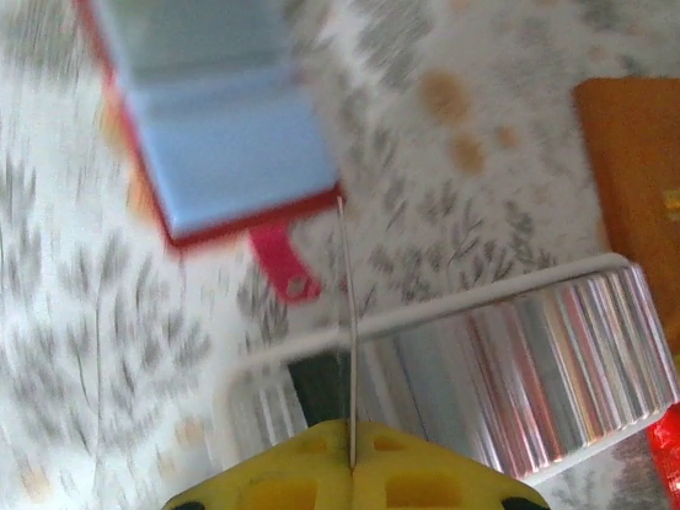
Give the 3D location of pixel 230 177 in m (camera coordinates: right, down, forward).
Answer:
(-0.058, -0.041, 0.257)

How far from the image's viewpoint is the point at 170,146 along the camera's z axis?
0.817 ft

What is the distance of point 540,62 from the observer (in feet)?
1.203

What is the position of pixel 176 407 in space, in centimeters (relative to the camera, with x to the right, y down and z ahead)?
(-8.1, 7.5, 23.5)

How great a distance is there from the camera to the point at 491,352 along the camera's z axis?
0.237 metres

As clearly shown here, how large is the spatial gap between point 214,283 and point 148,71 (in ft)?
0.381

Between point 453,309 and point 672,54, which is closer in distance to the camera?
point 453,309

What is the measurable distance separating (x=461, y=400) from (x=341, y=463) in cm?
16.9

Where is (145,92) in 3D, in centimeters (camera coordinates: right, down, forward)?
(-10.1, -8.4, 25.0)

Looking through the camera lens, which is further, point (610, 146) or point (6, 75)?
point (610, 146)

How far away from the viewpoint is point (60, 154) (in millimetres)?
239

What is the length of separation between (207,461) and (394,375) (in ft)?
0.341

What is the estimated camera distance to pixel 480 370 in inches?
9.18

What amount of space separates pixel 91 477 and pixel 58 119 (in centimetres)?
17.4

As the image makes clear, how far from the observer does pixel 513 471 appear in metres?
0.229

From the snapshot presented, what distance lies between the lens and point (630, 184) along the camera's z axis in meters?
0.351

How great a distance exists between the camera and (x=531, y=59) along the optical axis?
0.363 metres

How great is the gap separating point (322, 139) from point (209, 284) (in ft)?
0.345

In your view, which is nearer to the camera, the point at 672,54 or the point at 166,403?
the point at 166,403

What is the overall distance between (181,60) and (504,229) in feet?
0.740

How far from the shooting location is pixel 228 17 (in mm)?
271

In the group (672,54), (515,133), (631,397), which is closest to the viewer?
(631,397)

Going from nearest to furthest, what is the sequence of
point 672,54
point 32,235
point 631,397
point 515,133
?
1. point 32,235
2. point 631,397
3. point 515,133
4. point 672,54
